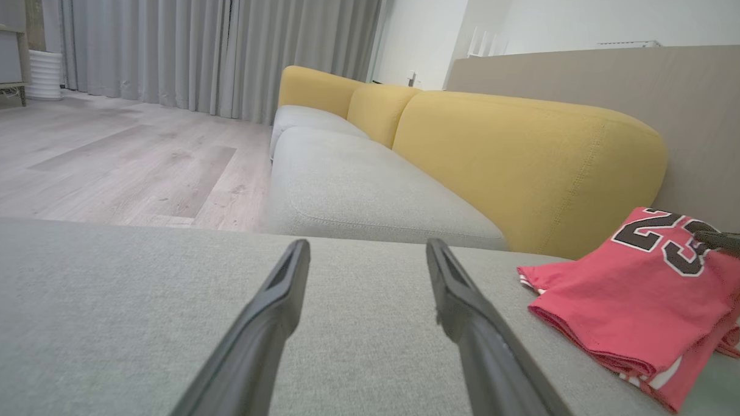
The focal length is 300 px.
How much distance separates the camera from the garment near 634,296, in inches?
11.9 in
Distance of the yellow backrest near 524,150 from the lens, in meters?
0.788 m
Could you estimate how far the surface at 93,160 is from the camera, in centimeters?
136.6 cm
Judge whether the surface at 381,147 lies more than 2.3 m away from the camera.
no
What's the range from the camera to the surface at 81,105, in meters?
2.319 m
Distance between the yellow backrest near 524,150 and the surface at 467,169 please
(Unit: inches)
8.8 in
